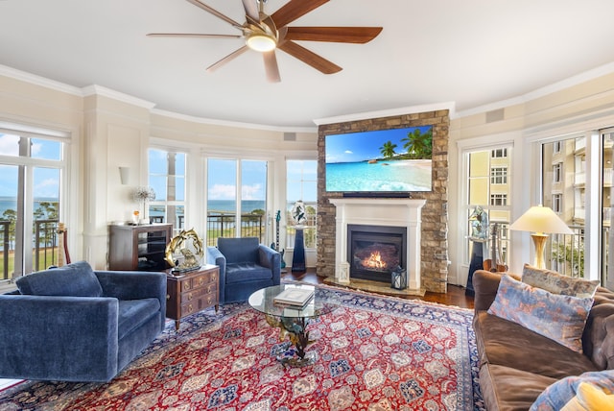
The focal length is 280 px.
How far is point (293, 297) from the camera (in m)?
2.45
